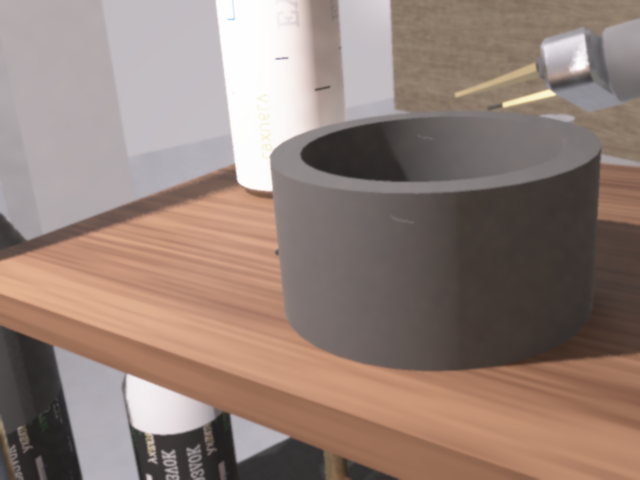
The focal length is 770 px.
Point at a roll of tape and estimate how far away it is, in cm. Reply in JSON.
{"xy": [438, 239], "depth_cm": 18.5}
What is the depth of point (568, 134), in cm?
22.3
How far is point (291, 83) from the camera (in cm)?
32.6
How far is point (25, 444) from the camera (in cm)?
38.1
